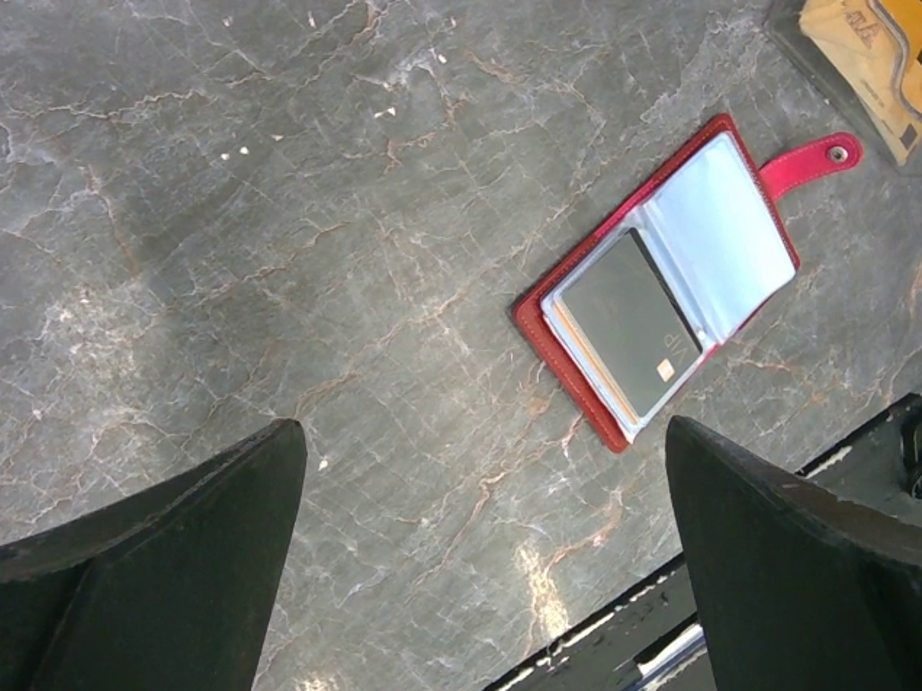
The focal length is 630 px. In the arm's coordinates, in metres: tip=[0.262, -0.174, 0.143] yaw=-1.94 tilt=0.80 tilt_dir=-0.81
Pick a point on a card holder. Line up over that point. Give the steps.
Card holder: pixel (722, 272)
Going straight down, the gripper lands at: (360, 344)
Error right in the picture ≈ 0.194 m
Error up in the picture ≈ 0.026 m
Picture right, in the arm's axes = (cos(yaw), sin(yaw)) = (cos(-1.94), sin(-1.94)) = (-0.361, -0.933)
Picture up, in the arm's axes = (-sin(yaw), cos(yaw)) = (0.933, -0.361)
Move = error right × picture right + error up × picture up = 0.194 × (-0.361, -0.933) + 0.026 × (0.933, -0.361) = (-0.046, -0.190) m
New position = tip + move = (0.262, -0.174) + (-0.046, -0.190) = (0.216, -0.364) m
Length of the move = √((-0.046)² + (-0.190)²) = 0.195 m
Already lined up (within 0.02 m)? 0.195 ≥ 0.02, so no
